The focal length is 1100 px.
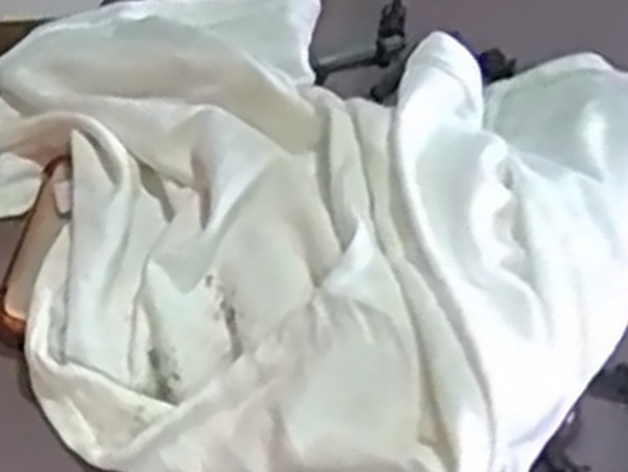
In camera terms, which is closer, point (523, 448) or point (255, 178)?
point (523, 448)

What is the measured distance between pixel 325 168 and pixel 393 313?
2.26 inches

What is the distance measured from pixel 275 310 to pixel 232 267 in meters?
0.022

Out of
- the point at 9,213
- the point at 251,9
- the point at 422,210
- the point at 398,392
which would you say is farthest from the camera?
the point at 251,9

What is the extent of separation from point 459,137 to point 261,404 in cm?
9.7

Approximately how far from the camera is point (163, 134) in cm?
34.6

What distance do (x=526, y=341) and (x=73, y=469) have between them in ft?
0.399

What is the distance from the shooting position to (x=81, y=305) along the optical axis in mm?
315

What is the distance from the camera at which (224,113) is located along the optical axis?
0.346 meters

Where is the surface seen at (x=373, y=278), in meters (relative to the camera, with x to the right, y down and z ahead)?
(0.014, 0.011, 0.292)

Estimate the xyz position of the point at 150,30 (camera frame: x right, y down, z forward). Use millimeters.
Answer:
(-59, -75, 398)

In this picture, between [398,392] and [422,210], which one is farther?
[422,210]

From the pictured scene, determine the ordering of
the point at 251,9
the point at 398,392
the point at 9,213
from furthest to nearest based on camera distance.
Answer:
the point at 251,9
the point at 9,213
the point at 398,392

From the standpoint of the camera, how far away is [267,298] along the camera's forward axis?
1.005 feet

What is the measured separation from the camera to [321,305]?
11.39 inches

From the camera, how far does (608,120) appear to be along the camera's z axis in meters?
0.354

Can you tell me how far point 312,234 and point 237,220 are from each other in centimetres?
2.4

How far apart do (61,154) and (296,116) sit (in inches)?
3.13

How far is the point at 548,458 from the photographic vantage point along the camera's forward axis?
0.315 metres

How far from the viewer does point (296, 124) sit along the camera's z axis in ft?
1.131

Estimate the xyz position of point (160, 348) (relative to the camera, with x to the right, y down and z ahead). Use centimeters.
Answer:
(-4.3, 3.1, 30.6)

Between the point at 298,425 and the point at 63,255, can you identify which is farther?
the point at 63,255

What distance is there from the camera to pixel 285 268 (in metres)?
0.309
